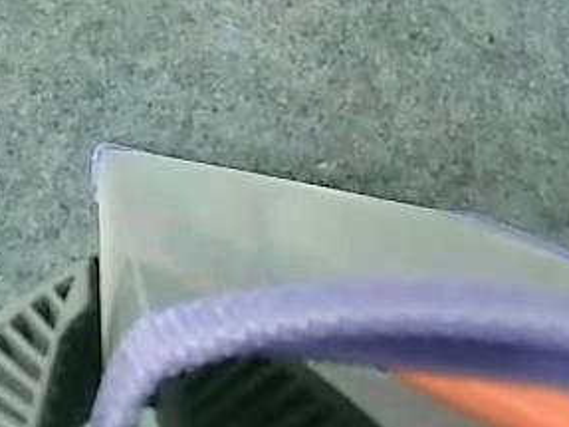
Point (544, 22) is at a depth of 343 mm.
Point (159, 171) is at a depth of 287 mm.
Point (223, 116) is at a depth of 303 mm.
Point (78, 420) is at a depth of 116 mm.
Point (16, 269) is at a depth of 276 mm.
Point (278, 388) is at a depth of 111 mm.
